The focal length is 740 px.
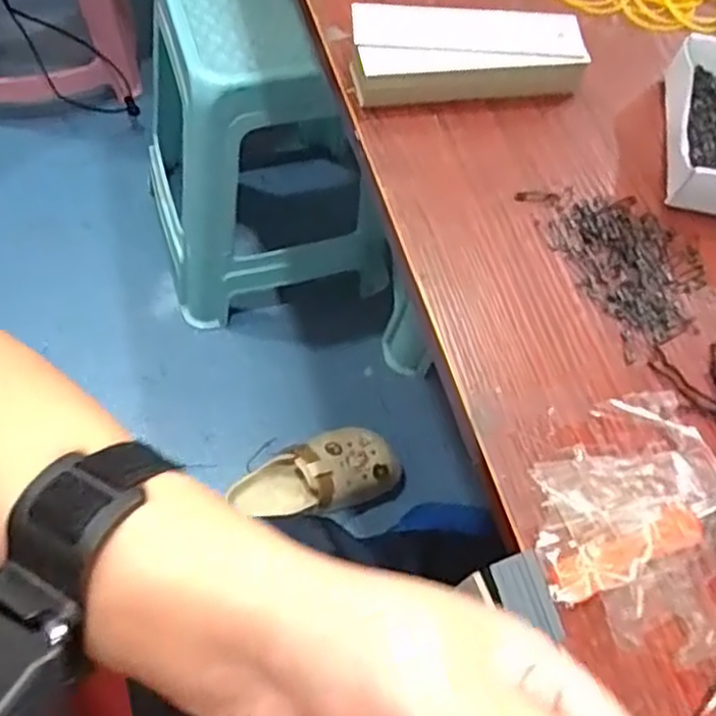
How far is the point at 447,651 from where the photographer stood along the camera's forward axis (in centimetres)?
21.4

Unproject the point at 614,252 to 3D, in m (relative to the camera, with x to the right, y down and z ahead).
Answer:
(0.125, -0.053, 0.369)

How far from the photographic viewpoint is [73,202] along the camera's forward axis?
134.2 cm

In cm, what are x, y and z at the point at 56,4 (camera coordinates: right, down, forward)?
(-67.9, -79.5, 157.0)

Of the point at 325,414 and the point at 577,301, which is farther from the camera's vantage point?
the point at 325,414

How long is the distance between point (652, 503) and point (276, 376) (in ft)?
3.213

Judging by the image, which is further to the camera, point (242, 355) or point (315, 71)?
point (242, 355)

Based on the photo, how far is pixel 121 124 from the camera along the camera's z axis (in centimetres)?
128.8

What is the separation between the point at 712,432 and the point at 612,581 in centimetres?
8.7

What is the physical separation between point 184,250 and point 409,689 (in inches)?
35.50

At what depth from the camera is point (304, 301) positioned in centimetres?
117.2

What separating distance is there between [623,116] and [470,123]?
0.301ft

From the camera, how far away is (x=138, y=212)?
1.352 m

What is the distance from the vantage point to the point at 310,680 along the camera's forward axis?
209 mm

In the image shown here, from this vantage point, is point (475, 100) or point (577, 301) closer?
point (577, 301)

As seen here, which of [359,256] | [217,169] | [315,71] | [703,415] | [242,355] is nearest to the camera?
[703,415]

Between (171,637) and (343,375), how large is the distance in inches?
39.71

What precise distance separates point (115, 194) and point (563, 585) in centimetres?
124.7

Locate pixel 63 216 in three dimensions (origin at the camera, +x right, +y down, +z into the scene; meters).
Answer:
(-0.560, -0.269, 1.356)

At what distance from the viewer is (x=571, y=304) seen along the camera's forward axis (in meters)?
0.353

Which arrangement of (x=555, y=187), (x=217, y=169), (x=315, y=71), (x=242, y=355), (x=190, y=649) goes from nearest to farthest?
(x=190, y=649), (x=555, y=187), (x=315, y=71), (x=217, y=169), (x=242, y=355)

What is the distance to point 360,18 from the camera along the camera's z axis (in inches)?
15.09

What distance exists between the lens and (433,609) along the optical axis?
223 mm
